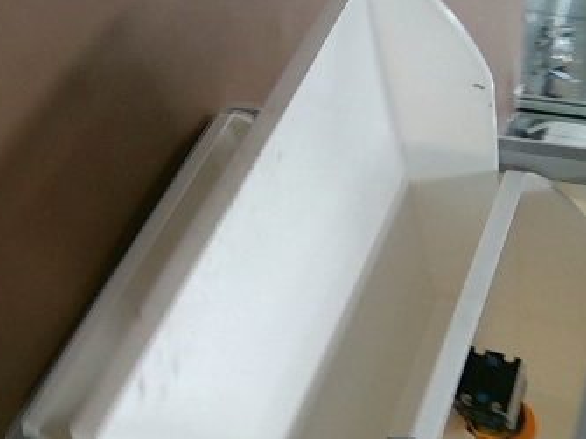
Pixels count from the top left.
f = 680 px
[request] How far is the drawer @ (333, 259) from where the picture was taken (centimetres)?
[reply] I'd say 38 cm.
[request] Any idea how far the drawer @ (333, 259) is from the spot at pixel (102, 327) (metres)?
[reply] 0.14 m
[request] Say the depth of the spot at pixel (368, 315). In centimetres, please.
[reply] The spot at pixel (368, 315) sits about 42 cm away.
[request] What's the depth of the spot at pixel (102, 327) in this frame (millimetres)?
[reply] It's 399 mm away.
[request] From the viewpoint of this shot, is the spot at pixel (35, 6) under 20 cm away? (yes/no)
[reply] No
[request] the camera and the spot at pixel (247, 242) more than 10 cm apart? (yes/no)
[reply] Yes
